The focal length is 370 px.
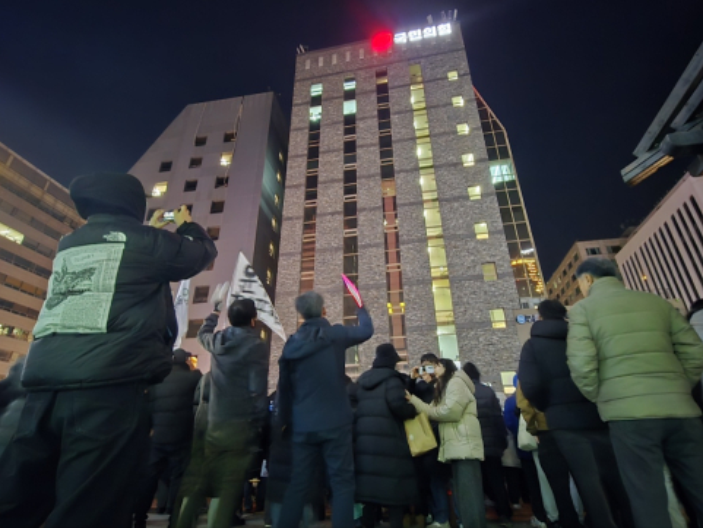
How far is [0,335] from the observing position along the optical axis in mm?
39564

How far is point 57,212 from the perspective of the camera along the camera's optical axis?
48786mm

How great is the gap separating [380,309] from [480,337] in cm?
526

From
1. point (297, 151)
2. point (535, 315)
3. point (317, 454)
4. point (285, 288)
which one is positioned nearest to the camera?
point (317, 454)

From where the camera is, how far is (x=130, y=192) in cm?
232

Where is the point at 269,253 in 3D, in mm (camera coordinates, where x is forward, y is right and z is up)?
(28063, -6134, 804)

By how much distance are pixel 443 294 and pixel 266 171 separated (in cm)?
1687

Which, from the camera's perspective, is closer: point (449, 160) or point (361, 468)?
point (361, 468)

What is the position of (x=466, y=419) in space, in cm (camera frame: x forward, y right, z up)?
(392, 123, -164)

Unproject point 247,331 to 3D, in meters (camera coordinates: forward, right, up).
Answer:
(3.72, -1.03, -0.67)

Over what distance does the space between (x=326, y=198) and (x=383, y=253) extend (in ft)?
18.5

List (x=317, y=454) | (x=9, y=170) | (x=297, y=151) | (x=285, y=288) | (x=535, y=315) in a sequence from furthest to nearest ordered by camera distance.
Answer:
(x=9, y=170), (x=297, y=151), (x=285, y=288), (x=535, y=315), (x=317, y=454)

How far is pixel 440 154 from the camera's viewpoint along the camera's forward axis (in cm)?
2364

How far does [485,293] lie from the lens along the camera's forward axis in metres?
19.5

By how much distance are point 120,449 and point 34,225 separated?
5767 centimetres

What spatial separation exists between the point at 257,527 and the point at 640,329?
4742 mm

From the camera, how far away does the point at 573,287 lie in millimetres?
75890

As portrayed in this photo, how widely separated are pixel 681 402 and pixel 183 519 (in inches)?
150

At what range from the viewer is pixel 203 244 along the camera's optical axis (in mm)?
2444

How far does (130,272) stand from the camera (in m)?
2.02

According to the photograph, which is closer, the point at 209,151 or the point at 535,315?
the point at 535,315

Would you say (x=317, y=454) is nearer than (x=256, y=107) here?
Yes

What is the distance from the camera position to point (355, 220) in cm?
2370
